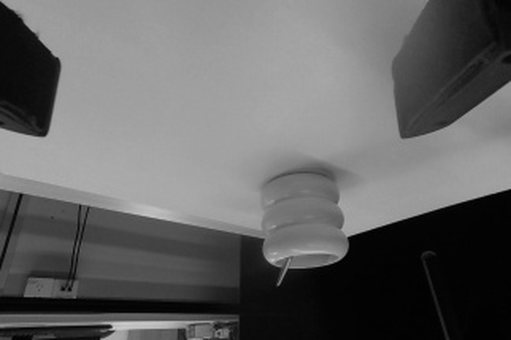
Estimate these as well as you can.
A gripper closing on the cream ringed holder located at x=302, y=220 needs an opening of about 9.6 centimeters.
